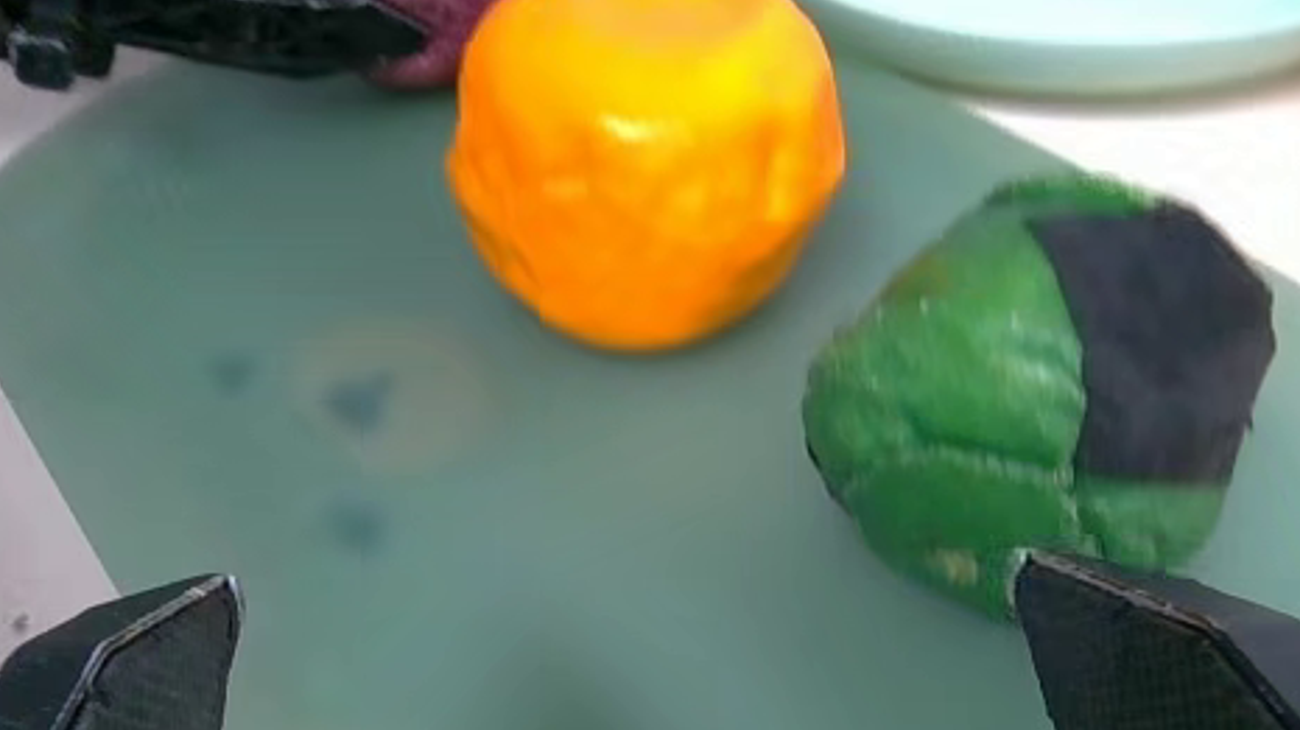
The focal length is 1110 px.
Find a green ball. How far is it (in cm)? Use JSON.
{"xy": [1044, 392], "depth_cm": 14.2}
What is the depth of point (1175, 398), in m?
0.143
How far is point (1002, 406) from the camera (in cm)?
14.4
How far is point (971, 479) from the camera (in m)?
0.150
